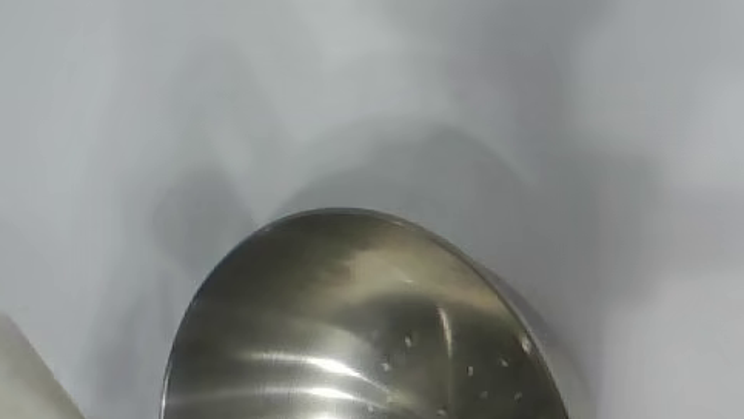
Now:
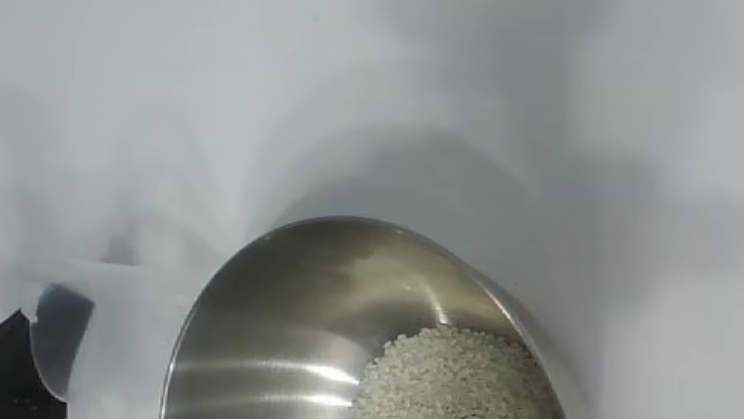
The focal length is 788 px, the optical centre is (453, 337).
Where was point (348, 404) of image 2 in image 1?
[349, 397]
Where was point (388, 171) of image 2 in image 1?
[390, 163]
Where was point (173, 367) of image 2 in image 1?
[173, 359]
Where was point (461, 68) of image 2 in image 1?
[463, 58]
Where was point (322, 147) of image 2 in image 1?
[323, 138]
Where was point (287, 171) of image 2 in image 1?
[288, 162]
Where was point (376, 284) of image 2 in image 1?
[377, 276]
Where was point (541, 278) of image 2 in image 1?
[543, 270]
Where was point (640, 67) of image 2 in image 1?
[643, 57]
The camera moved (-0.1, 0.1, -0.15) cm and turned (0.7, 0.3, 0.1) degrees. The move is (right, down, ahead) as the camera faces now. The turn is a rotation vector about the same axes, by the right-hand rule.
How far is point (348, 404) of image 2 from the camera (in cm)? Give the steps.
Match in image 1: (349, 397)
Lens distortion: small
With the camera's turn undone = (349, 397) rotated by (-0.7, -0.3, -0.1) degrees = (345, 407)
Shift in x = 345 − 348 = -3 px, too small to triangulate
Estimated depth ≈ 37.0 cm
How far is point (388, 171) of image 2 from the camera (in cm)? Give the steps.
Match in image 1: (390, 163)
Lens distortion: small
With the camera's turn undone = (390, 163) rotated by (-0.7, -0.3, -0.1) degrees = (386, 173)
Shift in x = 386 − 388 = -2 px, too small to triangulate
Estimated depth ≈ 37.5 cm
